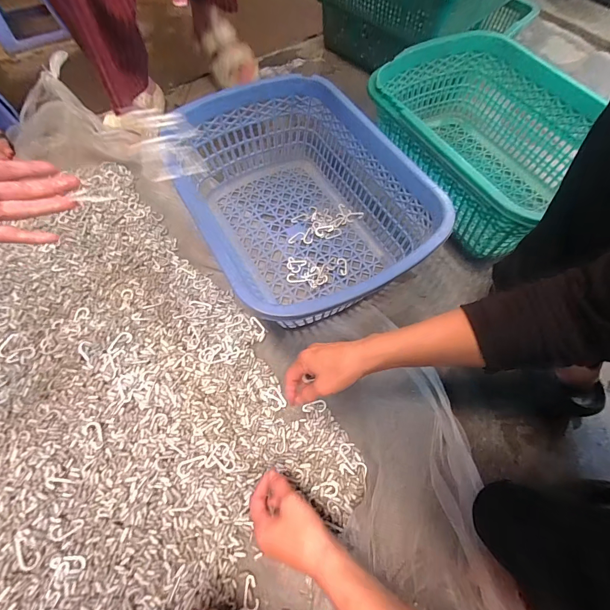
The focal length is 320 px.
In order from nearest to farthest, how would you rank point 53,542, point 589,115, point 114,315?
1. point 53,542
2. point 114,315
3. point 589,115

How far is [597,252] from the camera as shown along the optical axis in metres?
0.335

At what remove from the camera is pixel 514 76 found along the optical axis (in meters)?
0.637

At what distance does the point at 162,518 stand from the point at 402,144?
69.3 cm

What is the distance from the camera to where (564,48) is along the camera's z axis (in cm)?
90.7

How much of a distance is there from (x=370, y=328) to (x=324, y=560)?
0.316 m

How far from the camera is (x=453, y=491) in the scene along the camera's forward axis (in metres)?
0.400

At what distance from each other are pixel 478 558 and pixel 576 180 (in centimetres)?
43.6

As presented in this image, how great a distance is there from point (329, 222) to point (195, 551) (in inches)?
21.88

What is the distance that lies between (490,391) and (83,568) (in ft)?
1.901

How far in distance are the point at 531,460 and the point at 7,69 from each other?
1.767 meters

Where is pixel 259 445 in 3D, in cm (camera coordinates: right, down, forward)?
(-6.5, 20.2, 46.9)

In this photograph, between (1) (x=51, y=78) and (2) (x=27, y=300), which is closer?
(2) (x=27, y=300)

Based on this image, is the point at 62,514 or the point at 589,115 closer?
the point at 62,514

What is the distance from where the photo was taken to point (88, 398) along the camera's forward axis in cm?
43.4

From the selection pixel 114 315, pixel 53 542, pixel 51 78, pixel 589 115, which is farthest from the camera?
pixel 51 78

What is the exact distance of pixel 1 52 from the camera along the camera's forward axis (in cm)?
108.5

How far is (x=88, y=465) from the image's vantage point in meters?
0.412

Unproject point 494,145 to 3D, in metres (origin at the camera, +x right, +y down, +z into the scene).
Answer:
(0.428, -0.359, 0.715)

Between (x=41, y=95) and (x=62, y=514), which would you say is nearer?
(x=62, y=514)

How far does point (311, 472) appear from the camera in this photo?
0.453 m

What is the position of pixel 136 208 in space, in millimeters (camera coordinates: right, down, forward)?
(-335, -193, 648)

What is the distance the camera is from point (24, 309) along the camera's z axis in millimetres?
534
